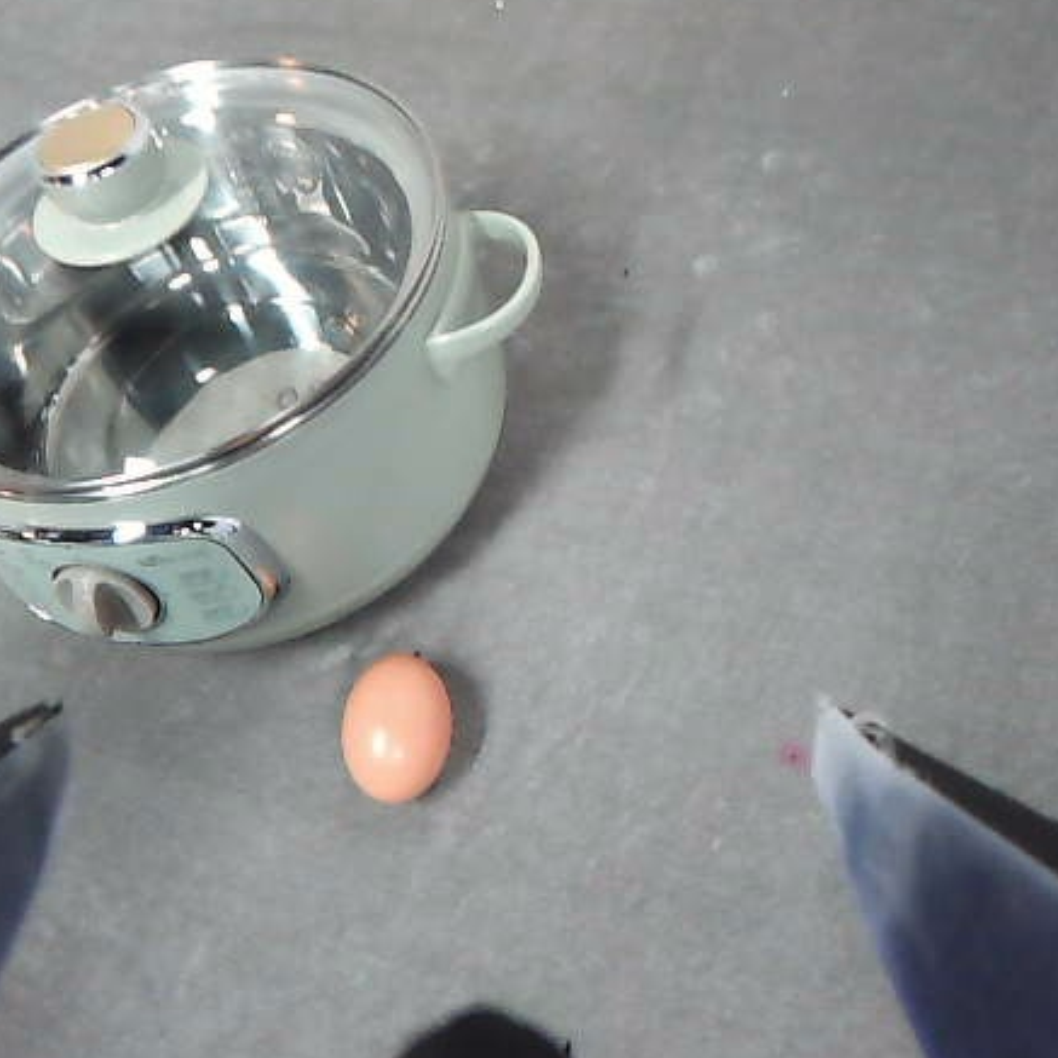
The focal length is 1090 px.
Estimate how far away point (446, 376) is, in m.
0.416
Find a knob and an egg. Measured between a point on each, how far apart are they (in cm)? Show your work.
Knob: at (98, 599), depth ≈ 39.7 cm
Egg: at (398, 700), depth ≈ 41.5 cm
Gap in the image plane ≈ 11.5 cm
Depth gap = 41.5 − 39.7 = 1.8 cm
Total distance = √(gap in the image plane² + depth gap²) = √(11.5² + 1.8²) = 11.6 cm
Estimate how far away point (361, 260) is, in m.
0.487
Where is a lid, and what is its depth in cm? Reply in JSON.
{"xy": [163, 277], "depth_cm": 50.8}
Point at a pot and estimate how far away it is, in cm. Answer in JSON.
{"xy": [190, 357], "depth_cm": 53.5}
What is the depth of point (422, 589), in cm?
48.4
